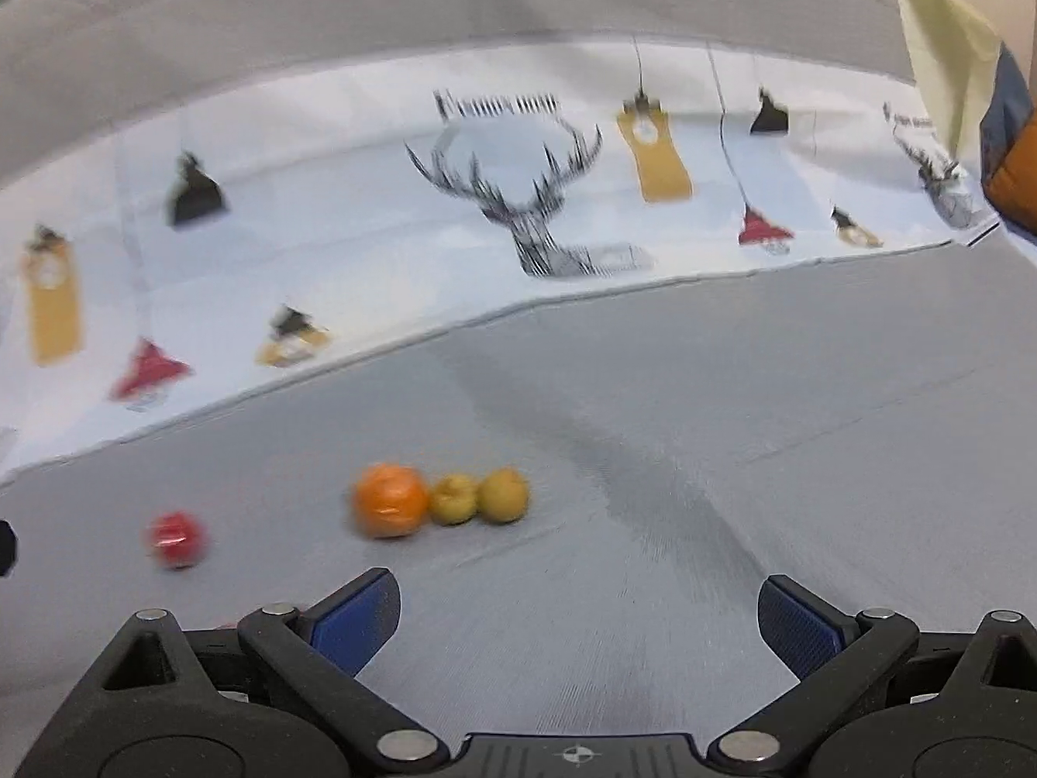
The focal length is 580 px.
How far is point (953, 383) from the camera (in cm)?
37.9
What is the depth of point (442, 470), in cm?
31.6
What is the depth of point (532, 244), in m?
0.51
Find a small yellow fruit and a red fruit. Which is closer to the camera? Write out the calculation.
Small yellow fruit: pixel (505, 490), depth ≈ 28.4 cm
Red fruit: pixel (178, 542), depth ≈ 25.0 cm
Comparison: 25.0 < 28.4
Closer: red fruit
